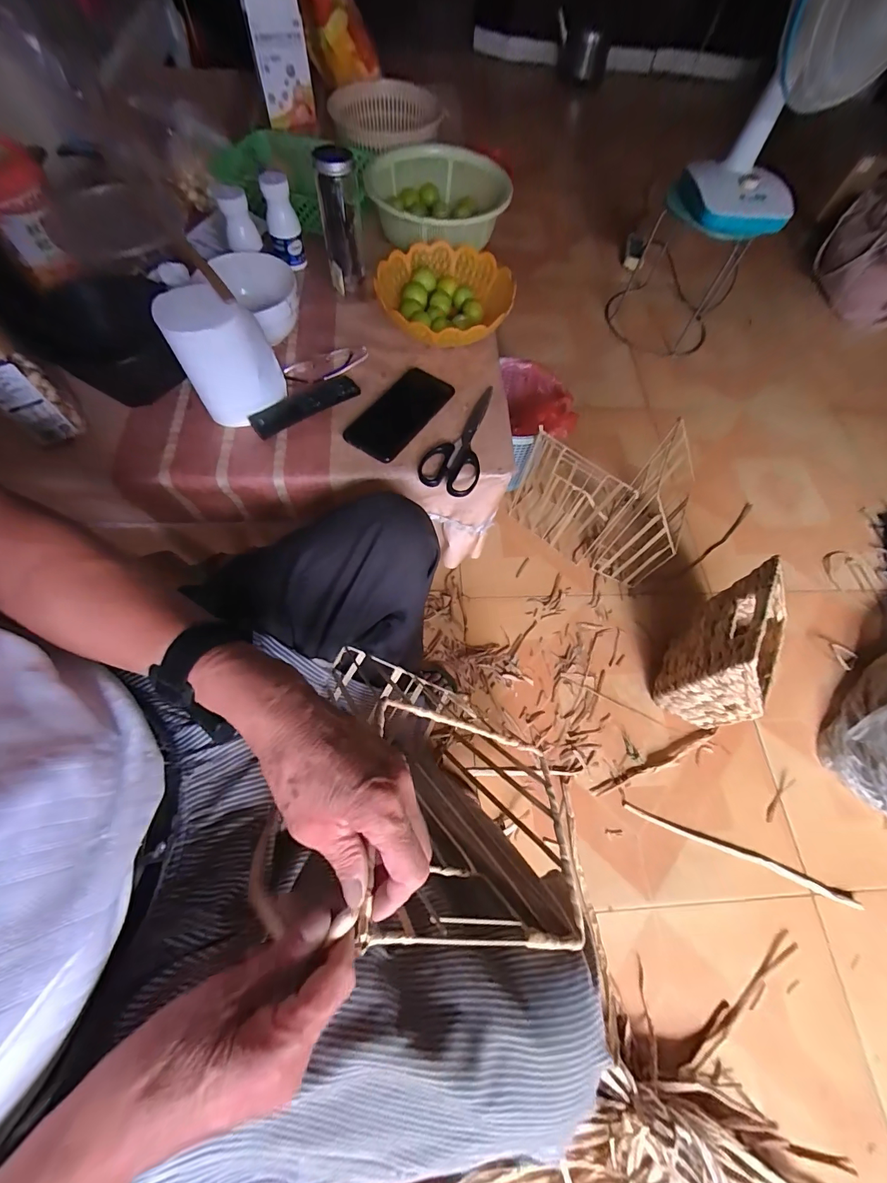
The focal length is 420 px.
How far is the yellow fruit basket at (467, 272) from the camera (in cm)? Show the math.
Opposite edges: (374, 290), (515, 290)
Physical size across the line of sight ≈ 21.6 cm
Size in the image = 515 − 374 = 141 px
Distance from the camera = focal length × physical size / size in the image = 420 × 21.6 / 141 = 64.3 cm
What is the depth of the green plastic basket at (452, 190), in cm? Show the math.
Opposite edges: (365, 190), (513, 190)
Physical size across the line of sight ≈ 25.1 cm
Size in the image = 513 − 365 = 148 px
Distance from the camera = focal length × physical size / size in the image = 420 × 25.1 / 148 = 71.2 cm
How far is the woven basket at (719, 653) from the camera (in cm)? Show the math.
Opposite edges: (772, 557), (728, 725)
Physical size across the line of sight ≈ 32.0 cm
Size in the image = √((772 − 728)² + (725 − 557)²) = 174 px
Distance from the camera = focal length × physical size / size in the image = 420 × 32.0 / 174 = 77.2 cm
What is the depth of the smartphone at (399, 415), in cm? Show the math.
Opposite edges: (434, 376), (362, 452)
Physical size across the line of sight ≈ 14.0 cm
Size in the image = √((434 − 362)² + (452 − 376)²) = 105 px
Distance from the camera = focal length × physical size / size in the image = 420 × 14.0 / 105 = 56.0 cm
